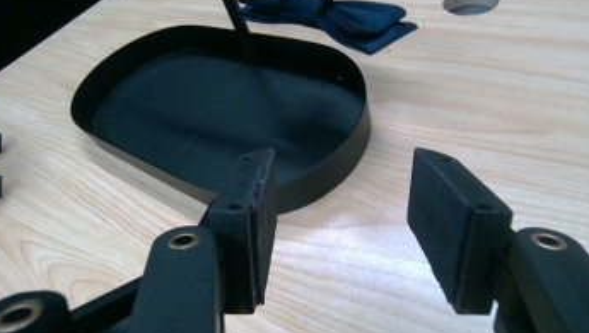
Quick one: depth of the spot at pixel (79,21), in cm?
Depth: 56.3 centimeters.
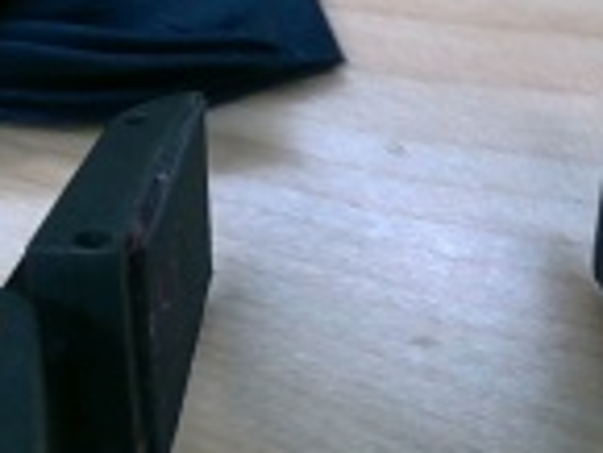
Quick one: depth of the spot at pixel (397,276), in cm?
Depth: 11.5 centimeters.
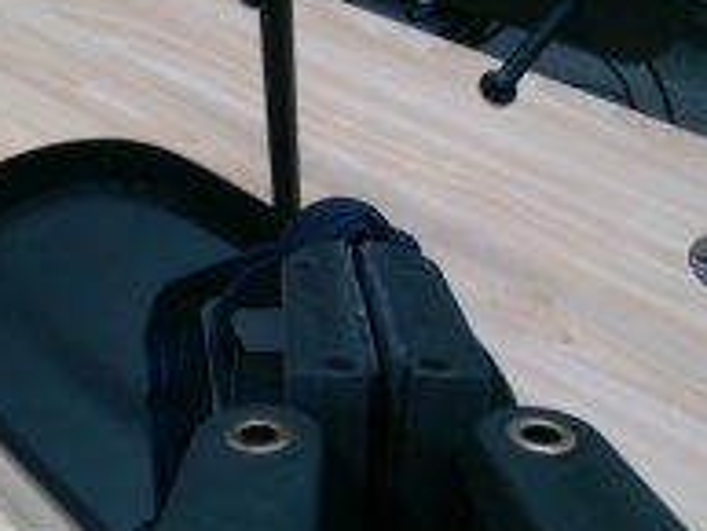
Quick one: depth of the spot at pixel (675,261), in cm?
Depth: 38.5 centimeters.
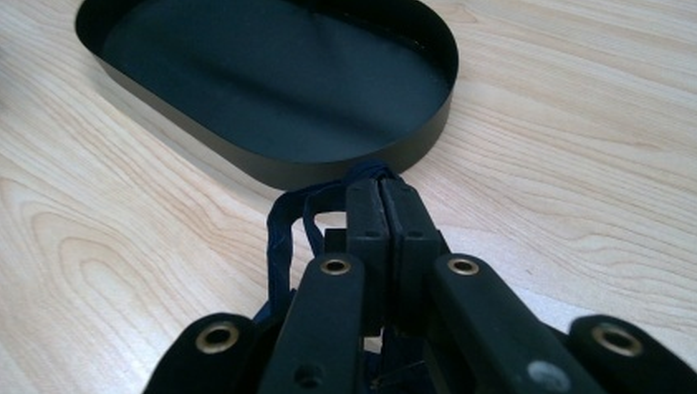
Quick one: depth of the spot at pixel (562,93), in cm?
Depth: 22.1 centimeters.
